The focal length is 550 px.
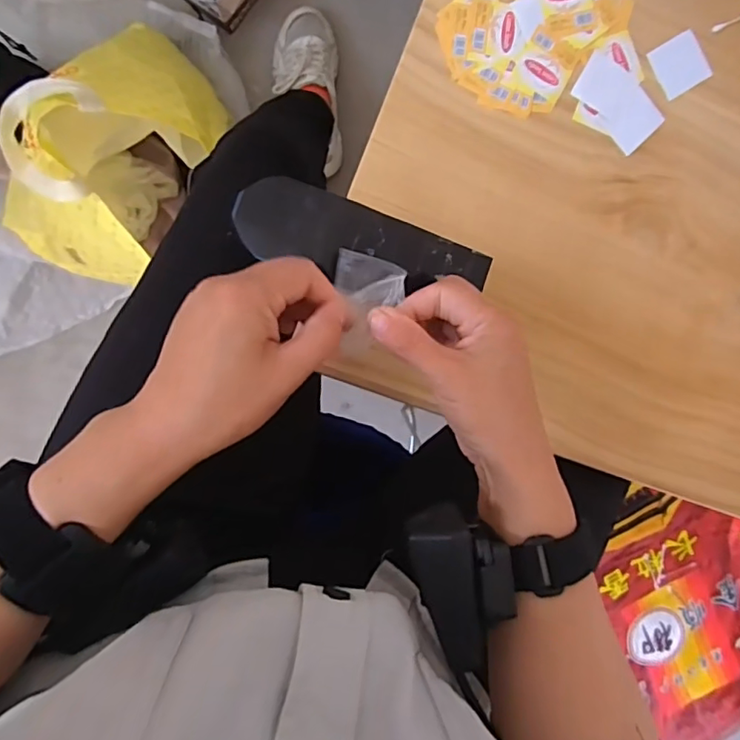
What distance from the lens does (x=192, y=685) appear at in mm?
201

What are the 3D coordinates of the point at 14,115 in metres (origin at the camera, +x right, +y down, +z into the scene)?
(-0.363, -0.269, 0.567)

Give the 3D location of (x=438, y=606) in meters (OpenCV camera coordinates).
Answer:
(0.036, 0.109, 0.278)

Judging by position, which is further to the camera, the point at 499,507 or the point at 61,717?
the point at 499,507

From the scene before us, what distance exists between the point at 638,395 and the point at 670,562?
79.3 cm

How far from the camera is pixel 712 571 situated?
103.8 centimetres

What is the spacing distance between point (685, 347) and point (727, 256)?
0.259 ft

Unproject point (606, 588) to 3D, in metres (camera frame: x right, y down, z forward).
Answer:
(0.437, 0.383, 1.022)

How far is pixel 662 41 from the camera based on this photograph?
0.361 metres

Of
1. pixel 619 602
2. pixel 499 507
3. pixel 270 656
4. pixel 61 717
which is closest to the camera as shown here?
pixel 61 717

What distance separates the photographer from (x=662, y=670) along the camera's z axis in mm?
1068

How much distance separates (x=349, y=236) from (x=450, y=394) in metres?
0.145

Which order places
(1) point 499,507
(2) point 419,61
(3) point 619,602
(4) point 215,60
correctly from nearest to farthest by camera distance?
1. (1) point 499,507
2. (2) point 419,61
3. (4) point 215,60
4. (3) point 619,602

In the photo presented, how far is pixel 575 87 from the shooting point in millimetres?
360

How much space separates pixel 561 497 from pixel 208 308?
201 millimetres

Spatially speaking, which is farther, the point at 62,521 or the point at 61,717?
the point at 62,521

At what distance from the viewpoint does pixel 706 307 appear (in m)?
0.400

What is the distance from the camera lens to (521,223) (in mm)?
370

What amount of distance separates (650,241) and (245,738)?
0.378 m

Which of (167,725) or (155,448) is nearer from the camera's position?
(167,725)

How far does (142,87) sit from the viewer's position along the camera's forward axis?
1.943ft

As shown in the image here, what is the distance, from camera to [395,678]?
22.6 cm

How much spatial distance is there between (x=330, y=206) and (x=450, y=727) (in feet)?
0.944
